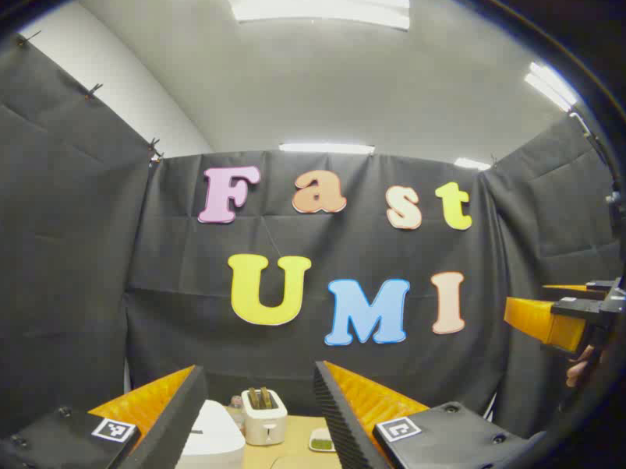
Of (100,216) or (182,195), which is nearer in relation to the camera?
(100,216)

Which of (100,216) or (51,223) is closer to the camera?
(51,223)

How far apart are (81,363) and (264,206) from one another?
1179 mm

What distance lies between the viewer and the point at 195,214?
1.14 metres

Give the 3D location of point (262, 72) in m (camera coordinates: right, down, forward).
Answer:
(-0.380, -1.862, 1.964)

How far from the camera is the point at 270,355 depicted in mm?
921

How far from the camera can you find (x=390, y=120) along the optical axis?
2487 millimetres

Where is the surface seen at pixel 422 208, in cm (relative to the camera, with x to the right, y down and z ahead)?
(53.4, -14.9, 111.2)

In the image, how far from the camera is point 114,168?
2.987 ft

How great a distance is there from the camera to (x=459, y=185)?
110.5cm

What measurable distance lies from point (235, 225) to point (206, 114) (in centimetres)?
239.7

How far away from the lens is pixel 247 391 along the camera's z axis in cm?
71.7

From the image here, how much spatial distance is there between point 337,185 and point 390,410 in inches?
45.92

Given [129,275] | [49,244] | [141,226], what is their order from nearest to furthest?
[49,244] → [129,275] → [141,226]

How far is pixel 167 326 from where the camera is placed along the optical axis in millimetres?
919

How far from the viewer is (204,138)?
3.01m

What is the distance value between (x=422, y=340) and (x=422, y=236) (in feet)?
1.70

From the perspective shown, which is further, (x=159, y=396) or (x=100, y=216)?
(x=100, y=216)

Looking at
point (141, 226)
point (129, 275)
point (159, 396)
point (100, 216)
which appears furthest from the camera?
point (141, 226)

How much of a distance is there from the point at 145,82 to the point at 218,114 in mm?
1062

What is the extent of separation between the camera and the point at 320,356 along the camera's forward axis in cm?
92.7

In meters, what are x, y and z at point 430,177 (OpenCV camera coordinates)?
(0.618, -0.339, 1.153)

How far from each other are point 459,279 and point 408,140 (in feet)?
7.88
